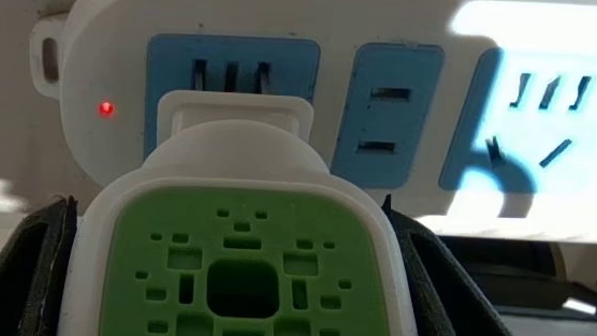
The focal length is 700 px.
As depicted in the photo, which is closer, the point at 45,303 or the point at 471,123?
the point at 45,303

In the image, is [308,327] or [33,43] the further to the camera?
[33,43]

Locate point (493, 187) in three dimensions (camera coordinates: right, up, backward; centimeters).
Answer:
(4.5, -0.5, -18.0)

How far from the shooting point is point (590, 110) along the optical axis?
0.17m

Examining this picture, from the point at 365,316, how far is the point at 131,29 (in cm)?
9.1

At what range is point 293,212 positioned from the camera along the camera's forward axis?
0.09 m

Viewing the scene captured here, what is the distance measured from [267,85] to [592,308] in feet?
1.29

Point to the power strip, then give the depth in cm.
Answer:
[548, 90], 17.0 cm

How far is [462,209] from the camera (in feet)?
0.60

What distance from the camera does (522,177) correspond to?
0.18 meters

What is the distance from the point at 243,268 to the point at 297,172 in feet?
0.07

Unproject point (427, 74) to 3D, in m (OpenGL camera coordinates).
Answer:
(0.026, 0.020, -0.162)

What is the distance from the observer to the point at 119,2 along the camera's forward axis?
0.485ft

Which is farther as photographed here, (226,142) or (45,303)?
(226,142)

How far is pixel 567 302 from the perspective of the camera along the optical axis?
481 mm

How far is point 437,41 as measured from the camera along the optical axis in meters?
0.16

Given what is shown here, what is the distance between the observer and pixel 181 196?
92 millimetres
